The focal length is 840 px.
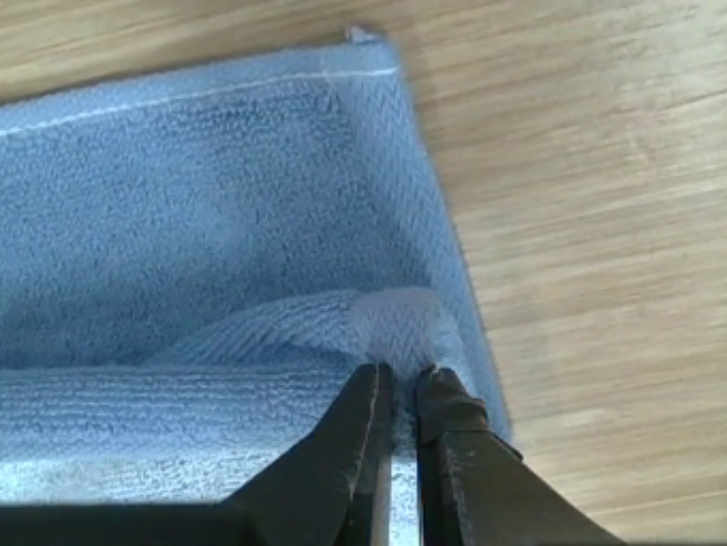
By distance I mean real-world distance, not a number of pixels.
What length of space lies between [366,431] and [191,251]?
0.278 feet

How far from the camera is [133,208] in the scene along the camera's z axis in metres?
0.177

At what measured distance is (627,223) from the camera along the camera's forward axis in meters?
0.174

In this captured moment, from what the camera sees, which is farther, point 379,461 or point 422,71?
point 422,71

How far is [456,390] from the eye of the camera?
129mm

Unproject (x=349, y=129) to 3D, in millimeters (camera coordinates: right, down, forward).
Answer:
(-3, -28, 166)

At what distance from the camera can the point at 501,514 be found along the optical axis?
81 mm

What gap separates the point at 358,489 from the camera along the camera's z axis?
90 mm

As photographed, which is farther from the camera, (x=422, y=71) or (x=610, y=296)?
(x=610, y=296)

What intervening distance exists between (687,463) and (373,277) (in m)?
0.096

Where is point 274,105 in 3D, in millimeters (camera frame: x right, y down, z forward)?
(-17, -32, 163)

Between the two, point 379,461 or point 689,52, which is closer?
point 379,461

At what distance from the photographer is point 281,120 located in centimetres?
16.4

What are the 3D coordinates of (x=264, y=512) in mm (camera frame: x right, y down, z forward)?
(-10, 23, 82)

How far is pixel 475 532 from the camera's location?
7.6 cm

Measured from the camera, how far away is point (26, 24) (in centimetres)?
16.2

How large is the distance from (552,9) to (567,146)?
2.7 centimetres

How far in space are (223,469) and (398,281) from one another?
53 mm

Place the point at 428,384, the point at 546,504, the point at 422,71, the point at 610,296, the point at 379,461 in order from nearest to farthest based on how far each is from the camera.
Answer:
the point at 546,504, the point at 379,461, the point at 428,384, the point at 422,71, the point at 610,296

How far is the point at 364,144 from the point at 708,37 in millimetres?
69

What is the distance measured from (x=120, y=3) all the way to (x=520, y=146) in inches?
3.19

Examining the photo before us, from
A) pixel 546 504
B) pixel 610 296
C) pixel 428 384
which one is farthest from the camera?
pixel 610 296

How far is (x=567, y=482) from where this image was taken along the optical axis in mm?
212
